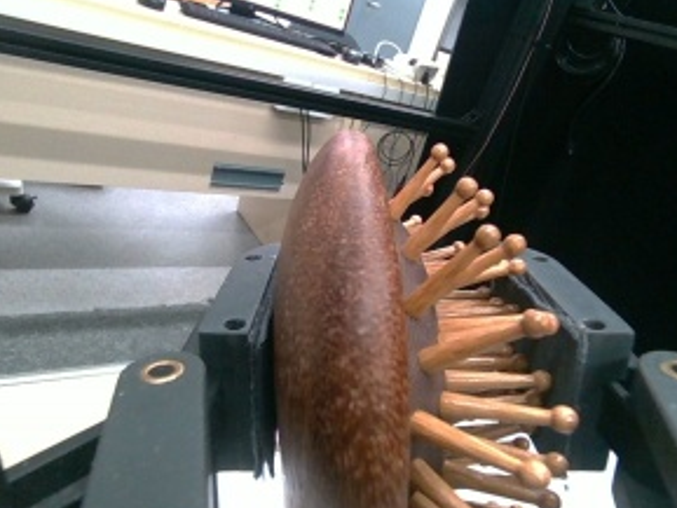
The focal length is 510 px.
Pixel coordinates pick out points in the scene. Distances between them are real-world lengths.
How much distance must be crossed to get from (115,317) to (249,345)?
4.493 ft

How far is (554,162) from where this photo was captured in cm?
134.1

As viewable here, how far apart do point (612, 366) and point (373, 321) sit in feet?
0.127

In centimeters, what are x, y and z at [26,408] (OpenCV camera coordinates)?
(-19.9, 9.9, 32.2)

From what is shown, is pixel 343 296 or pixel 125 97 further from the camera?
pixel 125 97

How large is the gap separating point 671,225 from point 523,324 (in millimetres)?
1243

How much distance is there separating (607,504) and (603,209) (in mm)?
1016

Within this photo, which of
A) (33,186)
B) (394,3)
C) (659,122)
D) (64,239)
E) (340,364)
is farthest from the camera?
(394,3)

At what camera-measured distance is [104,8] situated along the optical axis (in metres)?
1.021

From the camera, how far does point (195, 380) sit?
68mm

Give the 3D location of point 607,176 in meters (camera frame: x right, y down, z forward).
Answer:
(0.654, -0.188, 1.225)

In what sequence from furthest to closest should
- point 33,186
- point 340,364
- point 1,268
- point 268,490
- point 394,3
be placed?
1. point 394,3
2. point 33,186
3. point 1,268
4. point 268,490
5. point 340,364

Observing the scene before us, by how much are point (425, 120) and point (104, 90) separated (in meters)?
0.725

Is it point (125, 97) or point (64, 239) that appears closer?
point (125, 97)

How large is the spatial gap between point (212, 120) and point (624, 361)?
4.235 ft

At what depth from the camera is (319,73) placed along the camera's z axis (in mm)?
1312

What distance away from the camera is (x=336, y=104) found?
106.4 cm

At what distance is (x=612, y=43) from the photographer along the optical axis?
115.9 centimetres

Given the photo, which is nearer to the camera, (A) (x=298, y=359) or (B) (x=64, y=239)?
(A) (x=298, y=359)

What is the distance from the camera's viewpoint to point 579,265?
1289 millimetres

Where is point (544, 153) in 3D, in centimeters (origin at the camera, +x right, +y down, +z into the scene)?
(53.7, -26.2, 131.8)

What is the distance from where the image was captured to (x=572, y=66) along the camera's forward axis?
123.0 centimetres

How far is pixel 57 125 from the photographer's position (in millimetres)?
1119
